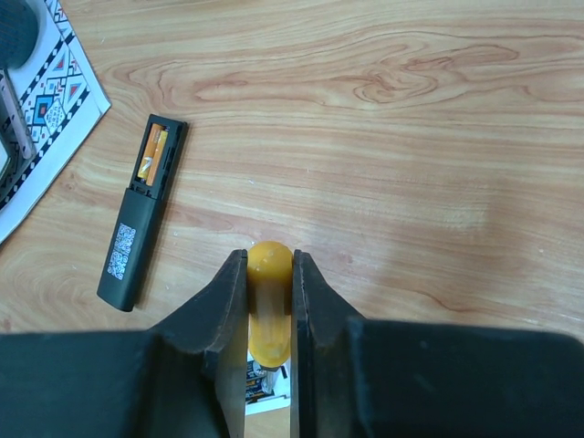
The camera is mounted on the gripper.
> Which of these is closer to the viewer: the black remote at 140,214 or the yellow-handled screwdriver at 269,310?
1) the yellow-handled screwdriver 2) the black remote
1
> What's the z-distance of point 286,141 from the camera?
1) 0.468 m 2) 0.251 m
2
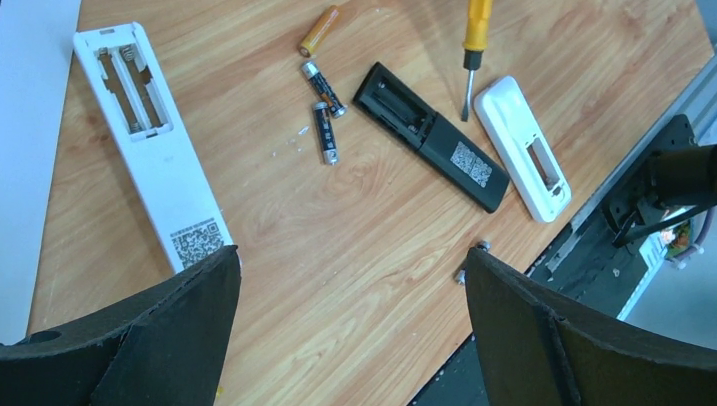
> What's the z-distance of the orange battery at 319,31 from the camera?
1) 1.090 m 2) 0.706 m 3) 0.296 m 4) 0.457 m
3
